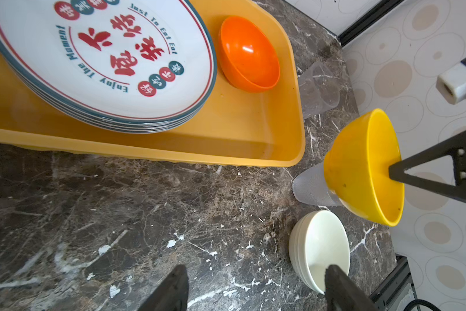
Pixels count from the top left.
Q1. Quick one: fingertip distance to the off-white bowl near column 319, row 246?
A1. Roughly 299 mm.

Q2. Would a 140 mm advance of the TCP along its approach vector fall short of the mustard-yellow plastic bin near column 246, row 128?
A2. Yes.

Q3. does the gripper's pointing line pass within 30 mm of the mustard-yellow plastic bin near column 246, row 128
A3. Yes.

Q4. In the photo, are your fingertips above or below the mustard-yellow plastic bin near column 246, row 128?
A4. Below.

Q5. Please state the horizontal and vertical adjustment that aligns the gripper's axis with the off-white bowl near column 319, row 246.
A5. Right 119 mm and down 194 mm.

